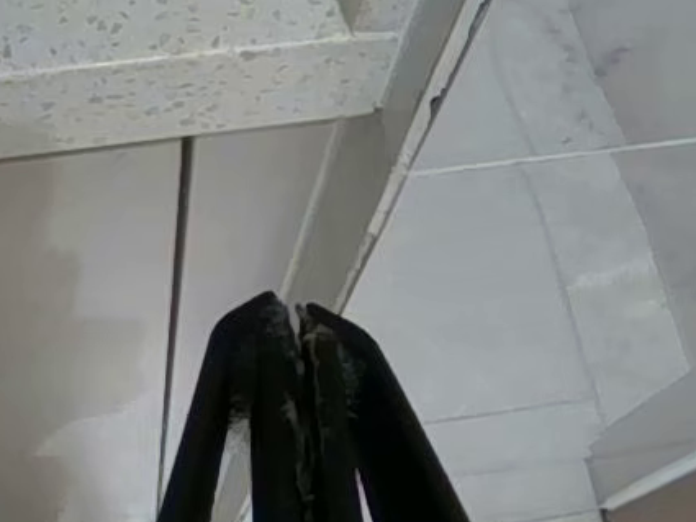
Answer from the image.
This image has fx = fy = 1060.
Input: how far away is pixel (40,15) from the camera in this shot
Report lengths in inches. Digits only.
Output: 11.0
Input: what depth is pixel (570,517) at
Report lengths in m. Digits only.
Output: 0.955
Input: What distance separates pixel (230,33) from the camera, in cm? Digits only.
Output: 28.5
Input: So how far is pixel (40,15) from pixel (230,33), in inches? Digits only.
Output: 2.0
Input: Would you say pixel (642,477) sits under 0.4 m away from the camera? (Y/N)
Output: N
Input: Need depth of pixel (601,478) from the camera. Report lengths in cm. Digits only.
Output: 83.3
